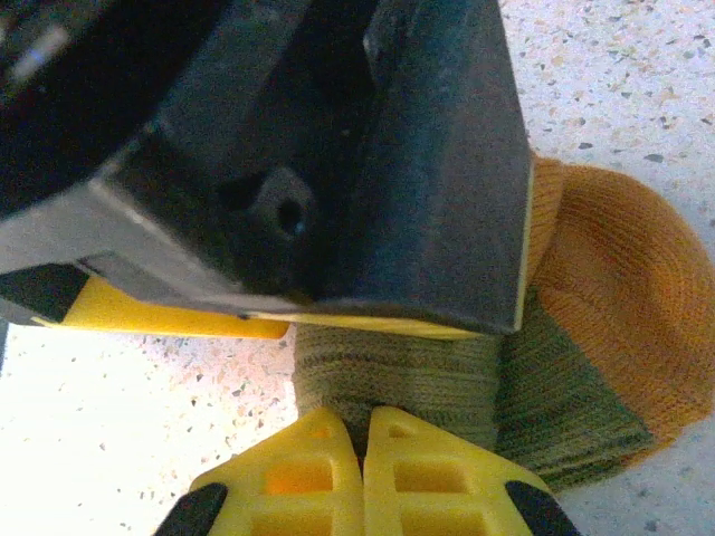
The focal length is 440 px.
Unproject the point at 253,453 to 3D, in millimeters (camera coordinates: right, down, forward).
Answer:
(-18, 30, 72)

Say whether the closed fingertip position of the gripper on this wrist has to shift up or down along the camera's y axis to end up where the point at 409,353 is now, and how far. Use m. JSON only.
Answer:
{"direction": "up", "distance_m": 0.018}

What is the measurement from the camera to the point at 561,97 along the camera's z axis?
5.50 inches

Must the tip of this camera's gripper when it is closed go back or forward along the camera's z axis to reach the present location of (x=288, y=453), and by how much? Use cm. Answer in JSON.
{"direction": "back", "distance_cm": 2.1}

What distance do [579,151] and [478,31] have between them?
0.297 feet

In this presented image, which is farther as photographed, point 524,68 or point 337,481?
point 524,68

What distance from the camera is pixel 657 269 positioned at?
107 millimetres

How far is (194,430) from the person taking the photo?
146 millimetres

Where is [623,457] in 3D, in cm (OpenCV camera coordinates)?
(6.2, 4.3, 10.1)

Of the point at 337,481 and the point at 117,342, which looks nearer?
the point at 337,481

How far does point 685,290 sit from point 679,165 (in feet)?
0.134

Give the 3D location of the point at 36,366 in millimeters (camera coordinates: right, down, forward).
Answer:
(-134, 39, 180)

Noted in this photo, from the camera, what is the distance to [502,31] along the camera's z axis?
6.9 cm

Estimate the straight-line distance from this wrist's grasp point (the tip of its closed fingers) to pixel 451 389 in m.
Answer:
0.021

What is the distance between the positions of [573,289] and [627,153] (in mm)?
47

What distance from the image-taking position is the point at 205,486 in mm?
63

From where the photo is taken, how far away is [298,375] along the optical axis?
0.099 m

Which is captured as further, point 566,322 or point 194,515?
point 566,322

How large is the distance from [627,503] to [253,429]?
0.104 m

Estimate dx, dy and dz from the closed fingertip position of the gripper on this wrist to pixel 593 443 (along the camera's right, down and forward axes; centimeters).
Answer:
(5.4, 0.6, 0.9)

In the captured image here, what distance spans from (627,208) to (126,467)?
176 mm

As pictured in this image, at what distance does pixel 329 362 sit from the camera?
93 mm

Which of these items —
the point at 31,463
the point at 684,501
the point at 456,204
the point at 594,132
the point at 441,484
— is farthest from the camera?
the point at 31,463

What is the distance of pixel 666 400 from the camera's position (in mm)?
100

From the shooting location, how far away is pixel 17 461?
0.167 metres

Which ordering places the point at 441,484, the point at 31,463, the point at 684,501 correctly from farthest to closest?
the point at 31,463 > the point at 684,501 > the point at 441,484
